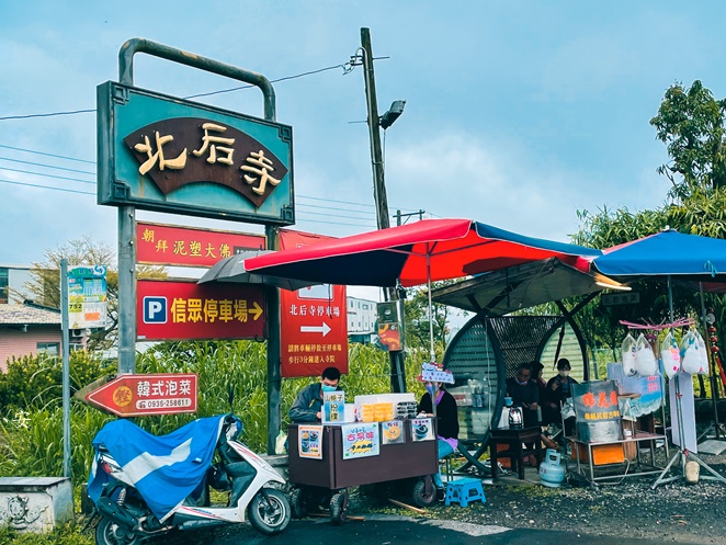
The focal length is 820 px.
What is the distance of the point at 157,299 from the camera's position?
28.6 feet

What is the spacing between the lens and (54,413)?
9660 millimetres

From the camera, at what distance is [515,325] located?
11.2 meters

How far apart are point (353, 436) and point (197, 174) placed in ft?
11.2

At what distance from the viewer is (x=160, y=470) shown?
7212 mm

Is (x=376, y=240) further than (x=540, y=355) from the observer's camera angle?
No

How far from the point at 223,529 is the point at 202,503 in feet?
2.03

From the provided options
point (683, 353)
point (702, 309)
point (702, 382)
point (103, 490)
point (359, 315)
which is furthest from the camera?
point (359, 315)

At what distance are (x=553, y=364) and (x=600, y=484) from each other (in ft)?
9.68

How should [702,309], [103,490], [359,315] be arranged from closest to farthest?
1. [103,490]
2. [702,309]
3. [359,315]

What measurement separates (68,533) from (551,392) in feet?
19.7

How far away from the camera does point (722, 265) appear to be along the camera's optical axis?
8.66 m

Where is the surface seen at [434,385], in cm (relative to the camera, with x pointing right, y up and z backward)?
(84, -132, -956)

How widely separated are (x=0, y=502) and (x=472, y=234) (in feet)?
16.7

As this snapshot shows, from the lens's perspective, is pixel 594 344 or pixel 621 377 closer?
pixel 621 377

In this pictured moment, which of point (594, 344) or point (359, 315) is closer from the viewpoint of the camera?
point (594, 344)

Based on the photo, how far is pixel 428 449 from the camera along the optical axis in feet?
27.9

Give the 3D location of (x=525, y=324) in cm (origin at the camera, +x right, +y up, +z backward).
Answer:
(226, -71, -1128)

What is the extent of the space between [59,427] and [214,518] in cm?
283

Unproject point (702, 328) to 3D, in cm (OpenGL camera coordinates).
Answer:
(490, -81, -1165)

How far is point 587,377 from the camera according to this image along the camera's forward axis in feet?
38.1

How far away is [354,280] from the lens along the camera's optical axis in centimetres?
1023

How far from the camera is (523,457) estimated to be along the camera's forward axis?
10135 millimetres
